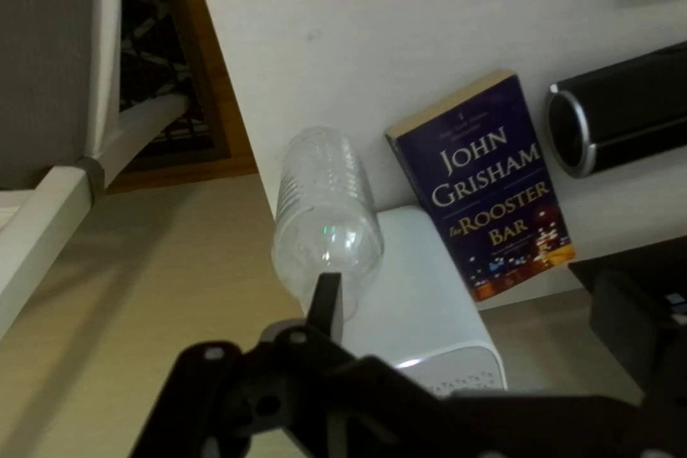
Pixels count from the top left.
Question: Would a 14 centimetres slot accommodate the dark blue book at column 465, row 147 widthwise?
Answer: Yes

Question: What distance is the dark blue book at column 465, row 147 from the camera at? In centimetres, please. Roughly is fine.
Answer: 37

